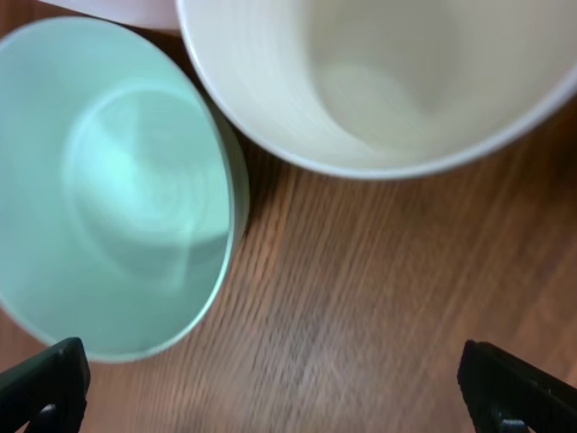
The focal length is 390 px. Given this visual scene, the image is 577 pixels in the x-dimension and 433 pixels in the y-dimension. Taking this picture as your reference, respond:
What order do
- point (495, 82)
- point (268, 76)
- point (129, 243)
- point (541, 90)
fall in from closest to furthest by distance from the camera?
point (541, 90), point (268, 76), point (495, 82), point (129, 243)

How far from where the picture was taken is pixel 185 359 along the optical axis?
194mm

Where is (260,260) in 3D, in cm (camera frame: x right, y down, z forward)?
(-1.3, 1.9, 17.4)

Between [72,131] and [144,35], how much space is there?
5.6 centimetres

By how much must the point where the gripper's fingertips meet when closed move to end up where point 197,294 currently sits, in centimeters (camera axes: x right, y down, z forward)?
(-3.6, -0.3, 6.5)

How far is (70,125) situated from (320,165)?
0.501 ft

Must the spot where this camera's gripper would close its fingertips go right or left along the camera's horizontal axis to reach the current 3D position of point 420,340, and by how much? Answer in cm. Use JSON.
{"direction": "right", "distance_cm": 5.5}

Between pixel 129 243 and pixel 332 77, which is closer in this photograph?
pixel 332 77

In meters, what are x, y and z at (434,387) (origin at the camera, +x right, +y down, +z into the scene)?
(0.061, 0.071, 0.162)

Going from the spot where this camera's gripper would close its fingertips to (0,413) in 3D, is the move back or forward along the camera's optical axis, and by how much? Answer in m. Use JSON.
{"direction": "back", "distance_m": 0.031}

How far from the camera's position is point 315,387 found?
0.177m

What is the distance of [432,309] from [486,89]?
0.085m

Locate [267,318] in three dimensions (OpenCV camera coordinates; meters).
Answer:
(-0.010, 0.046, 0.178)

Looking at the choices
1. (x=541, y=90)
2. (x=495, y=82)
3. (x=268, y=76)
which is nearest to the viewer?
(x=541, y=90)

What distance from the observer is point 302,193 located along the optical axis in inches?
6.42

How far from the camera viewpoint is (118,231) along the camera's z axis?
7.48 inches

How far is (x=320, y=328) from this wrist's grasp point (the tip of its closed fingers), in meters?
0.079

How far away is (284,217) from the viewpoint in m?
0.167

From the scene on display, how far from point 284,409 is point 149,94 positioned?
15.7 cm

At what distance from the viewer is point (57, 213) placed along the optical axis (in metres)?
0.182

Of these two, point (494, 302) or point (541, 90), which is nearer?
point (541, 90)

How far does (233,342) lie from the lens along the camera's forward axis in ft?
0.605

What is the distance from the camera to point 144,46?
0.130m

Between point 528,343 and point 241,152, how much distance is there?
0.439 ft

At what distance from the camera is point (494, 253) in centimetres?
14.7

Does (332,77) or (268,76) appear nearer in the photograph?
(268,76)

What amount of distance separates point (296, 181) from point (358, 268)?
0.045 m
